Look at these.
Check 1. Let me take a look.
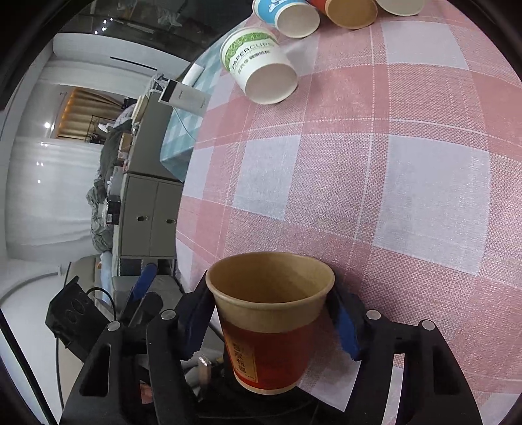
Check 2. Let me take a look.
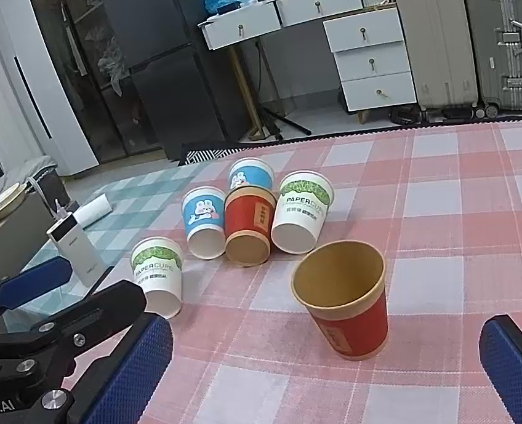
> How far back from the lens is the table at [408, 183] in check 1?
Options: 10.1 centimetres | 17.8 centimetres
10.1 centimetres
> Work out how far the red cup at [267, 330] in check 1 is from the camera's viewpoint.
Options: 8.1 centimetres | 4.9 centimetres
8.1 centimetres
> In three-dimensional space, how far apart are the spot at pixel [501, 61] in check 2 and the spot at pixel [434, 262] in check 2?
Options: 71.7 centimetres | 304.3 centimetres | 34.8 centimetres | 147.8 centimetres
147.8 centimetres
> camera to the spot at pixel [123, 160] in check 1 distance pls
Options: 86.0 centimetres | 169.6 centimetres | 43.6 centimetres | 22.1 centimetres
86.0 centimetres
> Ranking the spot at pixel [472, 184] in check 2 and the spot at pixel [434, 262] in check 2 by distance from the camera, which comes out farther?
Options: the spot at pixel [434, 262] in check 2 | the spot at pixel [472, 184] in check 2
the spot at pixel [472, 184] in check 2
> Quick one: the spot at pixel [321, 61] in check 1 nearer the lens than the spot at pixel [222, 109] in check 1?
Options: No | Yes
Yes
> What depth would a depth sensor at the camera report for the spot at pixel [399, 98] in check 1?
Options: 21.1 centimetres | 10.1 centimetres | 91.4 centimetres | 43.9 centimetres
10.1 centimetres
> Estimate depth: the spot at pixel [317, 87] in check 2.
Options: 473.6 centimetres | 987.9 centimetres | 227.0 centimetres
227.0 centimetres
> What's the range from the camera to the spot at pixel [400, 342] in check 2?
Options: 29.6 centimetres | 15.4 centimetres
29.6 centimetres
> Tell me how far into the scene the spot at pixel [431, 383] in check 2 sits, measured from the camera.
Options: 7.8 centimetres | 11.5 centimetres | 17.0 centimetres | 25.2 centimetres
25.2 centimetres
